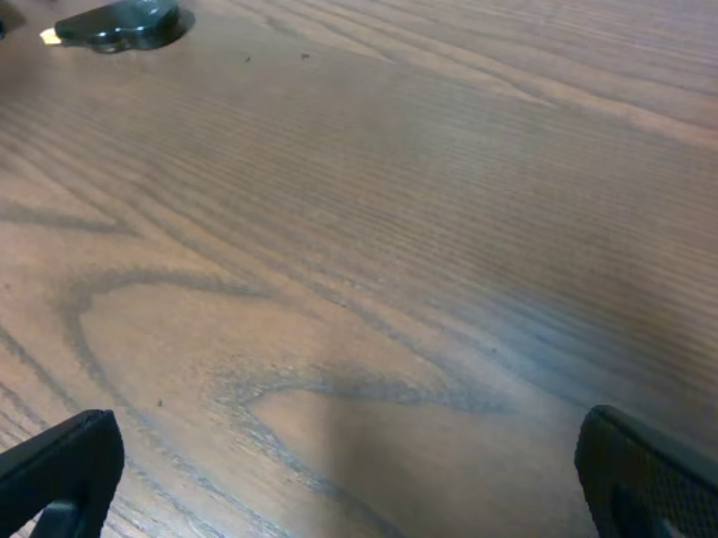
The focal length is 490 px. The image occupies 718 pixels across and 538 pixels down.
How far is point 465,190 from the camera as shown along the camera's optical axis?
24.9cm

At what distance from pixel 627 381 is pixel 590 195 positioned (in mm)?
96

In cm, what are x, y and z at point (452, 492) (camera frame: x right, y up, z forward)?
(3.3, -8.0, 17.5)

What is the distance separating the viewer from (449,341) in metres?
0.21

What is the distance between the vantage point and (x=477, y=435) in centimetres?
18.5

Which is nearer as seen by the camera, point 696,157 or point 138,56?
point 696,157

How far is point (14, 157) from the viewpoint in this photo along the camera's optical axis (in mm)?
273

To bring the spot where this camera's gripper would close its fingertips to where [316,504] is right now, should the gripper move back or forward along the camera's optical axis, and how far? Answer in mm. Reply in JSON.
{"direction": "forward", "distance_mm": 79}

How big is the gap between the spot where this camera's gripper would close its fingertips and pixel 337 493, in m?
0.09

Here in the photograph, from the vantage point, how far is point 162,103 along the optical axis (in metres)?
0.29

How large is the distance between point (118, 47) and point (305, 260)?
0.727 feet

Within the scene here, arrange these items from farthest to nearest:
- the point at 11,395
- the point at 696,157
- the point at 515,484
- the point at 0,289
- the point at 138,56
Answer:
the point at 138,56 → the point at 696,157 → the point at 0,289 → the point at 11,395 → the point at 515,484

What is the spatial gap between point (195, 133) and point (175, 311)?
0.380ft

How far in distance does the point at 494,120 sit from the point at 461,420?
171mm

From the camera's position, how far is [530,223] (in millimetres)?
237

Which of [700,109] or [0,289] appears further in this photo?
[700,109]

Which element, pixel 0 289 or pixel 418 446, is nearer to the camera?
pixel 418 446

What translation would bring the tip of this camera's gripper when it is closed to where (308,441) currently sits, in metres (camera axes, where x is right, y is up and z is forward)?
(-0.016, -0.032, 0.091)

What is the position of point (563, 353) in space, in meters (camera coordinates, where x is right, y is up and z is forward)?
(0.084, -0.035, 0.201)

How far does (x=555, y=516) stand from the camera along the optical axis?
17.0cm

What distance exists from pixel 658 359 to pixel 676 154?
12.2cm

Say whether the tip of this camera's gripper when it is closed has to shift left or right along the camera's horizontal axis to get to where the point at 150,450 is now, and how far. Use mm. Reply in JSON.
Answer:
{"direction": "left", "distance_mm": 78}

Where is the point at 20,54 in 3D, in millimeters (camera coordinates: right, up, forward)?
(-236, 150, 327)

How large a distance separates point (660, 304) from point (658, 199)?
0.06m

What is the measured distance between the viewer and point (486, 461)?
0.18m

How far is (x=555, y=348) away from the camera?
20.3 cm

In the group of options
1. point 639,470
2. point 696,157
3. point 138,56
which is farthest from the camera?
point 138,56
